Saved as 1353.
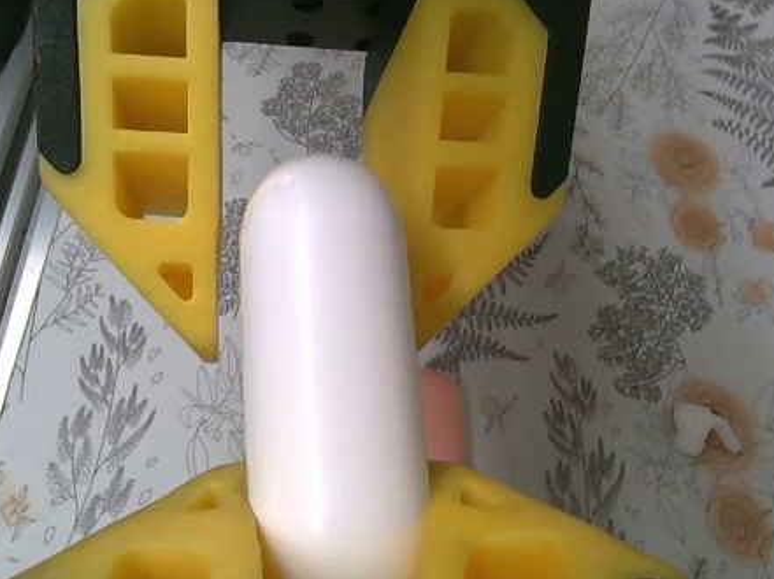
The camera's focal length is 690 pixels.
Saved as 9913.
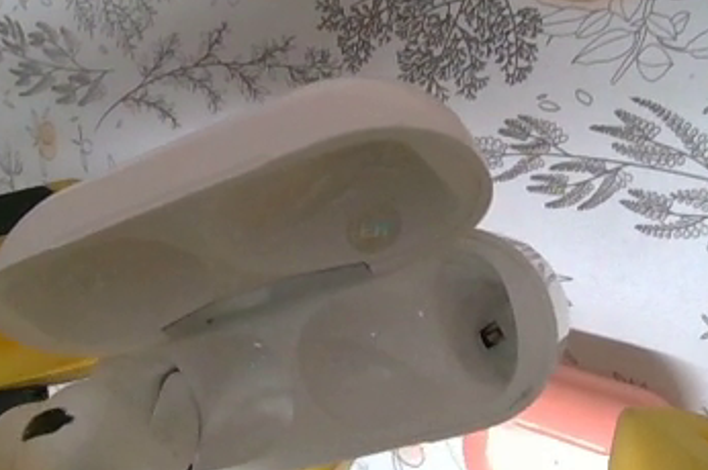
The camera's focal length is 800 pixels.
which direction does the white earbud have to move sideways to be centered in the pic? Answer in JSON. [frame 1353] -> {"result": "left"}
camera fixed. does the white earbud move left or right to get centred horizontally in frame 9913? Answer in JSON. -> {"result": "right"}
